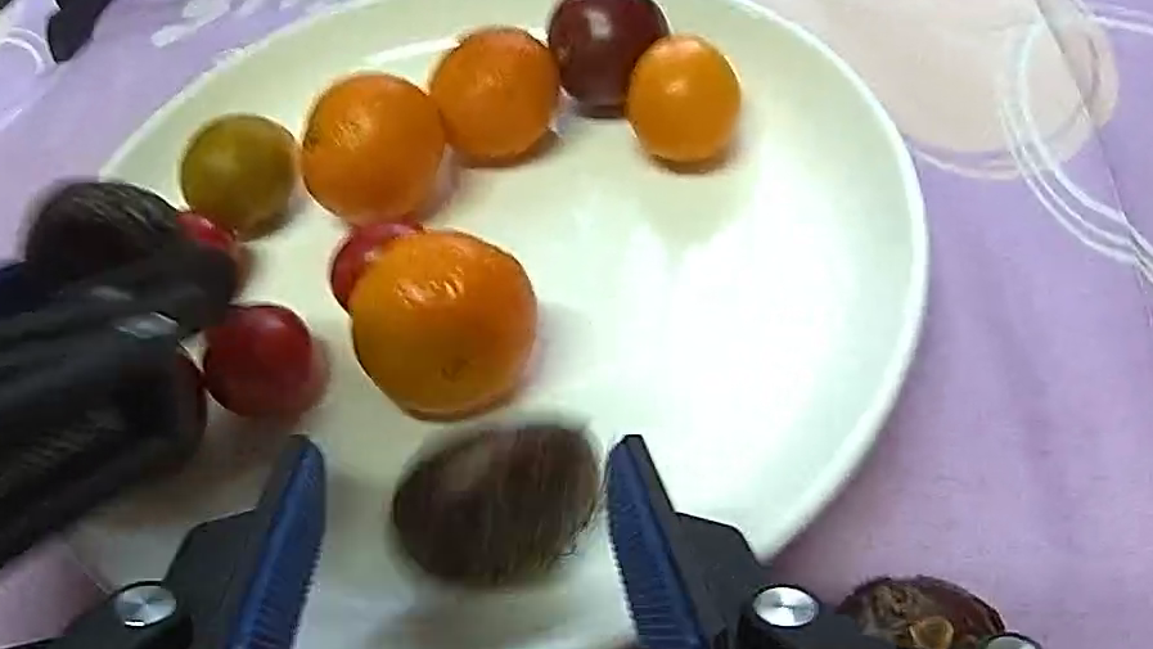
The white oval plate seen at [732, 311] is placed, relative to the orange seen at [438, 311], to the right in this shot.
Carrying the white oval plate seen at [732, 311] to the mandarin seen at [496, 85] means a horizontal move to the left in the frame.
The move from the dark brown fruit seen at [603, 27] to the white oval plate seen at [732, 311] in camera left/right, up/down and forward/back is 25 mm right, 87 mm down and 46 mm back.
Sliding the mandarin over to the white oval plate seen at [732, 311] would move it in the image in this vertical direction: down.
Vertical direction in the photo, the orange seen at [438, 311] to the mandarin: up.
